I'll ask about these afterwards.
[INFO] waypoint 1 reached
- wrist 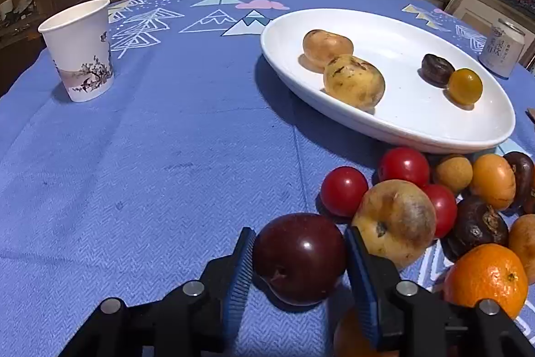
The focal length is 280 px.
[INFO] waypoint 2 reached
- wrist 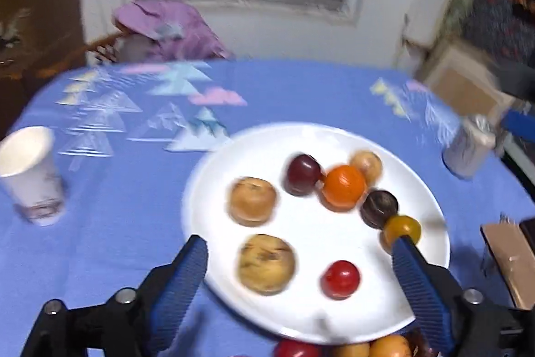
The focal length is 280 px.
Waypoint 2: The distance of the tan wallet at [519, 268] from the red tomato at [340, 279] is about 265 mm.
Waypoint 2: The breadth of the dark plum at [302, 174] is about 36 mm.
